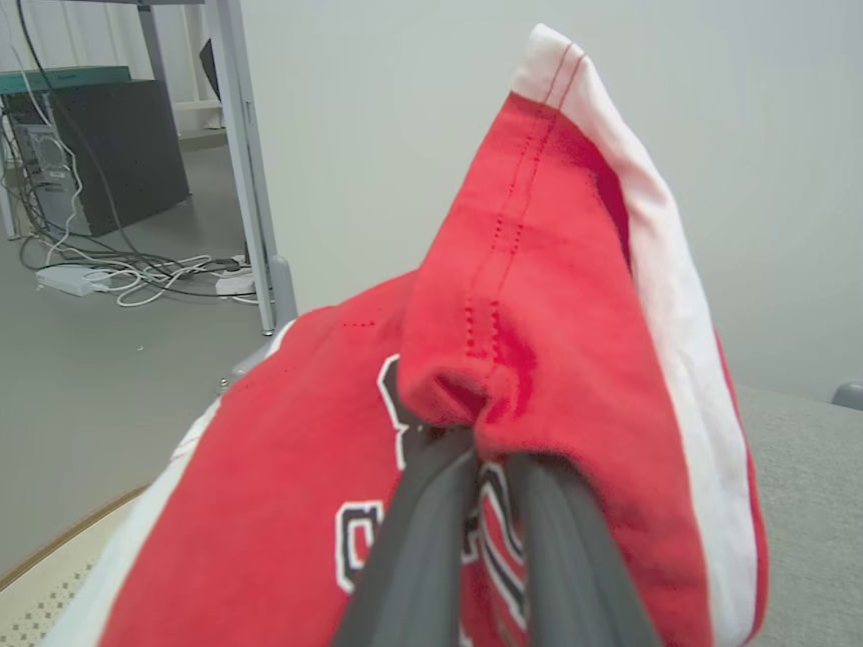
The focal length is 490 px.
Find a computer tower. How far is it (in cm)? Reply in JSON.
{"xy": [114, 129], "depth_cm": 164.4}
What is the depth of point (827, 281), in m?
0.605
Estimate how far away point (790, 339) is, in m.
0.654
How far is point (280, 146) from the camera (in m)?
0.819
